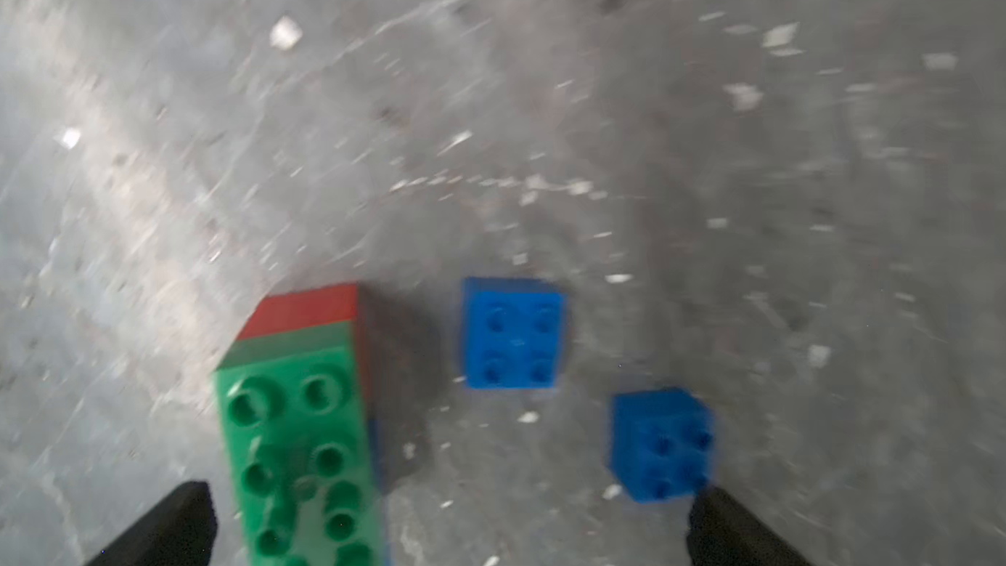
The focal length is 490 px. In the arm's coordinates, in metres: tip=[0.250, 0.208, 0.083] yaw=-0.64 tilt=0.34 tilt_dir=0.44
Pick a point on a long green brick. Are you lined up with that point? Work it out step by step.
Long green brick: at (304, 471)
Going straight down, the gripper lands at: (422, 335)
Error right in the image ≈ -0.034 m
Error up in the image ≈ -0.008 m
Image right, in the arm's axes = (cos(yaw), sin(yaw)) = (cos(-0.64), sin(-0.64)) = (0.802, -0.597)
Image up, in the arm's axes = (-sin(yaw), cos(yaw)) = (0.597, 0.802)
Move = error right · image right + error up · image up = -0.034 · (0.802, -0.597) + (-0.008) · (0.597, 0.802) = (-0.032, 0.014) m
Target = tip + move = (0.250, 0.208) + (-0.032, 0.014) = (0.218, 0.222) m
Length of the move = √((-0.032)² + 0.014²) = 0.035 m
Lined up (within 0.02 m)? 0.035 ≥ 0.02, so no
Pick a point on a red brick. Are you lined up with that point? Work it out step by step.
Red brick: at (307, 310)
Going straight down, the gripper lands at: (422, 335)
Error right in the image ≈ -0.037 m
Error up in the image ≈ 0.019 m
Image right, in the arm's axes = (cos(yaw), sin(yaw)) = (cos(-0.64), sin(-0.64)) = (0.802, -0.597)
Image up, in the arm's axes = (-sin(yaw), cos(yaw)) = (0.597, 0.802)
Move = error right · image right + error up · image up = -0.037 · (0.802, -0.597) + 0.019 · (0.597, 0.802) = (-0.018, 0.037) m
Target = tip + move = (0.250, 0.208) + (-0.018, 0.037) = (0.232, 0.245) m
Length of the move = √((-0.018)² + 0.037²) = 0.041 m
Lined up (within 0.02 m)? 0.041 ≥ 0.02, so no
